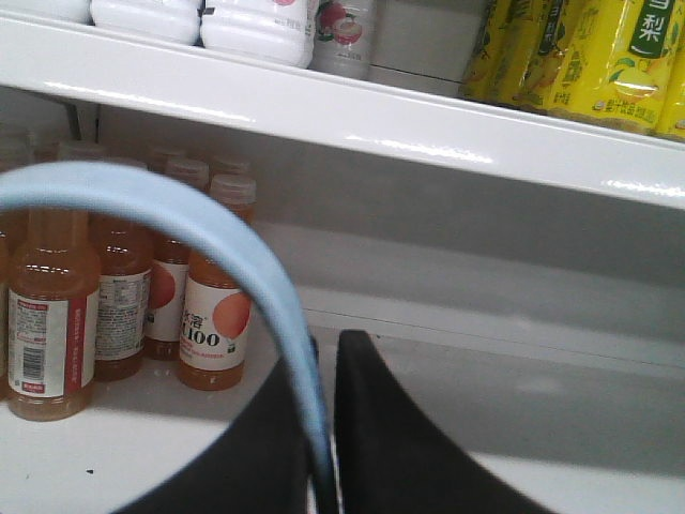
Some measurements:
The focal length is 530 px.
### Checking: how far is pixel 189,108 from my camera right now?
9.2 inches.

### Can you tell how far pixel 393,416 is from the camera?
3.2 inches.

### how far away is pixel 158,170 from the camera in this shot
19.8 inches.

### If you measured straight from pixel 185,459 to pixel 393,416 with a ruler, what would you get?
15.2 inches.

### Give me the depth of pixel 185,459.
16.5 inches.

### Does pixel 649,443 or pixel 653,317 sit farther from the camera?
Pixel 653,317.

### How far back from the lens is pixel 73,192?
3.4 inches.

